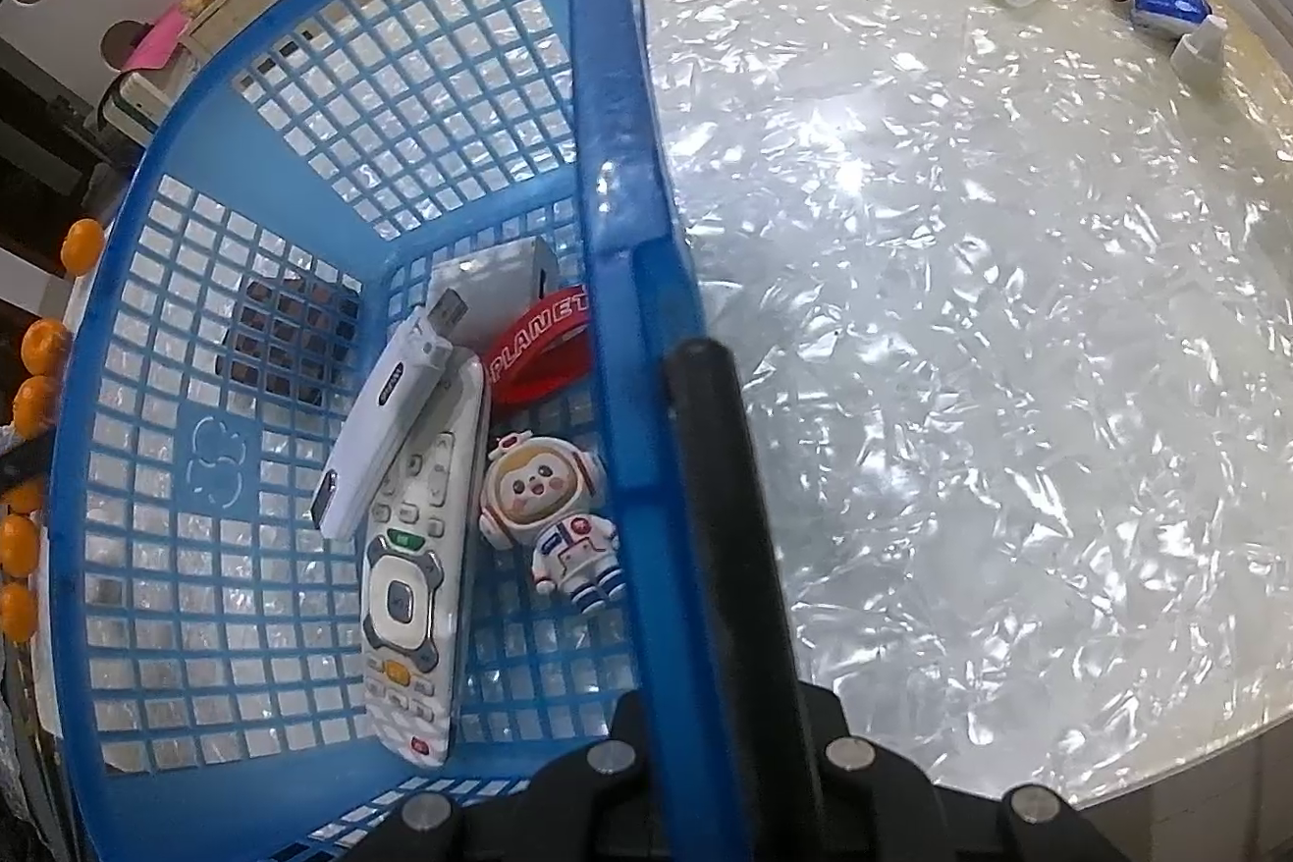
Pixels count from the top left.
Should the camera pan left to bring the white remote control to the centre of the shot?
yes
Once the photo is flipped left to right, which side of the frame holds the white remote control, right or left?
right
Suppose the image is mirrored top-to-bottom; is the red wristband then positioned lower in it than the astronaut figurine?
yes
